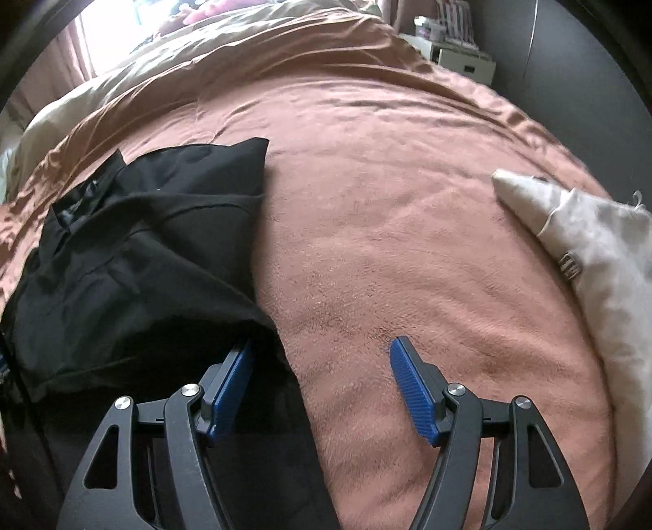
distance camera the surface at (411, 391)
About 9.0 cm from the camera.
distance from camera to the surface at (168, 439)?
Roughly 5.1 cm.
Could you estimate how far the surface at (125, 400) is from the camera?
Approximately 6.2 cm.
